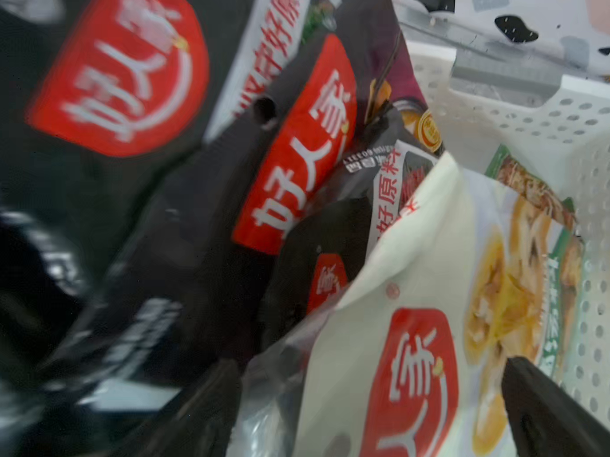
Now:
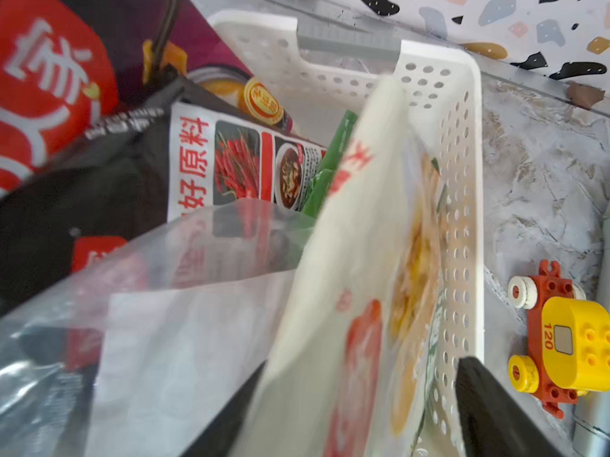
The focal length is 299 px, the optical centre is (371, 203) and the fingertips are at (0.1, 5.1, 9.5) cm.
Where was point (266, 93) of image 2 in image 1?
[433, 124]
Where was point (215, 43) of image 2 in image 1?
[409, 78]
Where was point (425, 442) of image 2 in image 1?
out of view
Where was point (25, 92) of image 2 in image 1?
[314, 129]
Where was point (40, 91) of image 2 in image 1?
[321, 128]
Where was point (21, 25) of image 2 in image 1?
[326, 75]
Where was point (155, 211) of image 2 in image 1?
[364, 234]
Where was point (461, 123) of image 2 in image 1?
out of view
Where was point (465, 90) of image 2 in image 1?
out of view
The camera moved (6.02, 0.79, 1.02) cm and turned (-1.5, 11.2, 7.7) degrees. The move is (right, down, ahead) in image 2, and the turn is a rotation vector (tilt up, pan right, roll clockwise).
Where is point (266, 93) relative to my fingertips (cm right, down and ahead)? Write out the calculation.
In image 1: (433, 124)
Lens distortion: small
Corrected for the turn = (433, 124) rotated by (1.5, -11.2, -7.7) degrees = (363, 113)
Parallax in x = 363 - 266 = 97 px
Pixels from centre = 363 - 371 = -8 px
Depth = (focal length * move right - pixels from centre * move ahead) / parallax = (299 * 6.02 - (-8) * 1.02) / 97 = (1799.98 - (-8.16)) / 97 = 1808.14 / 97 = 18.6 cm
Right of the camera ≈ -6.6 cm
Down from the camera ≈ -6.4 cm
From the fingertips = (right, down, depth) - fingertips = (-6.6, -6.4, 18.6) - (0.1, 5.1, 9.5) = (-6.7, -11.5, 9.1) cm
Is that point where the fingertips would close? no
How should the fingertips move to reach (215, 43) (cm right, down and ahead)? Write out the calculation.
In image 1: (409, 78)
Lens distortion: small
Corrected for the turn = (409, 78) rotated by (1.5, -11.2, -7.7) degrees = (333, 69)
Parallax in x = 333 - 215 = 118 px
Pixels from centre = 333 - 371 = -38 px
Depth = (focal length * move right - pixels from centre * move ahead) / parallax = (299 * 6.02 - (-38) * 1.02) / 118 = (1799.98 - (-38.76)) / 118 = 1838.74 / 118 = 15.6 cm
Right of the camera ≈ -8.2 cm
Down from the camera ≈ -7.8 cm
From the fingertips = (right, down, depth) - fingertips = (-8.2, -7.8, 15.6) - (0.1, 5.1, 9.5) = (-8.3, -12.9, 6.1) cm
Is that point where the fingertips would close? no
